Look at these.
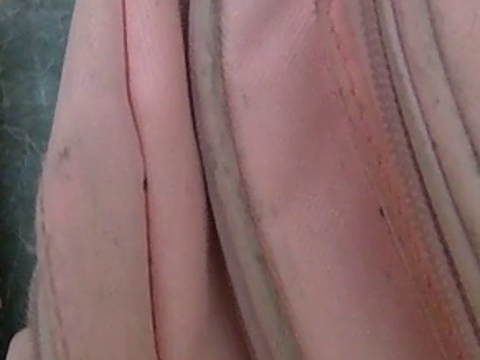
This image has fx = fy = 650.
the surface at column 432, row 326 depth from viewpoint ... 0.10m
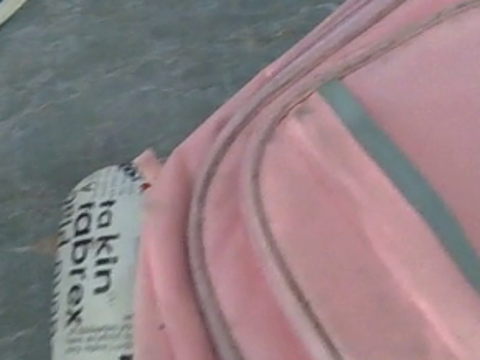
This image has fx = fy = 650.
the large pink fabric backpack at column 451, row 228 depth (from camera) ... 0.21m
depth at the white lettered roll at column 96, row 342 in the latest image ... 0.29m
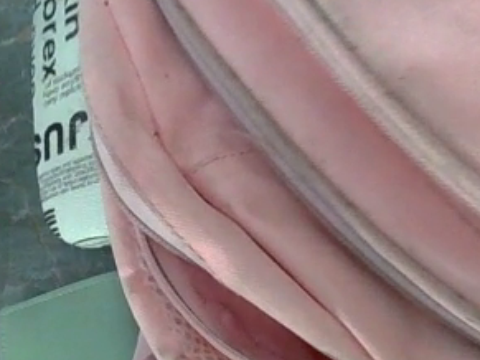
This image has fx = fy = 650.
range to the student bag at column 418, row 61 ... 0.16m
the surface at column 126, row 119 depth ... 0.19m
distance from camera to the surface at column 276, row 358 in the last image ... 0.18m
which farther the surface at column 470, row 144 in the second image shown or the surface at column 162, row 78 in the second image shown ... the surface at column 162, row 78 in the second image shown
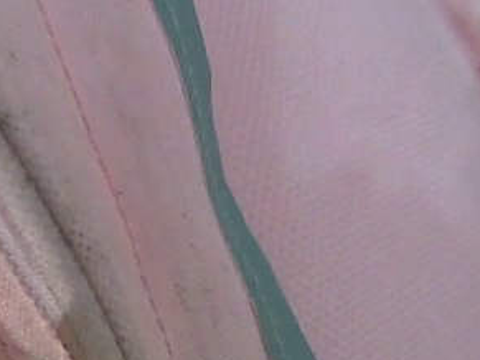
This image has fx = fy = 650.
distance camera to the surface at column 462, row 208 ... 0.17m
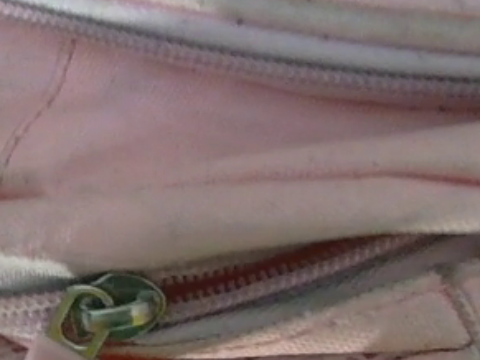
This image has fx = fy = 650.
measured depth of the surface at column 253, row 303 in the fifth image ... 0.10m
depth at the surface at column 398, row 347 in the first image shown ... 0.10m
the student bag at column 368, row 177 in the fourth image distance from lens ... 0.16m
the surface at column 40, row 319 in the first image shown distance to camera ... 0.08m
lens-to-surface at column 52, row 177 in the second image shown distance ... 0.37m
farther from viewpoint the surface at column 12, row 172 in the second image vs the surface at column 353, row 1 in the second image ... the surface at column 12, row 172 in the second image
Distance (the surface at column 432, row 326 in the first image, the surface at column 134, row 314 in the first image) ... 0.05m
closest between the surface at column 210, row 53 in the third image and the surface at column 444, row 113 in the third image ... the surface at column 444, row 113 in the third image
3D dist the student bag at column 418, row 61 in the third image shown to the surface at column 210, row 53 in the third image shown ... 0.07m
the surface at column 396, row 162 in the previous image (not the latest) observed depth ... 0.17m
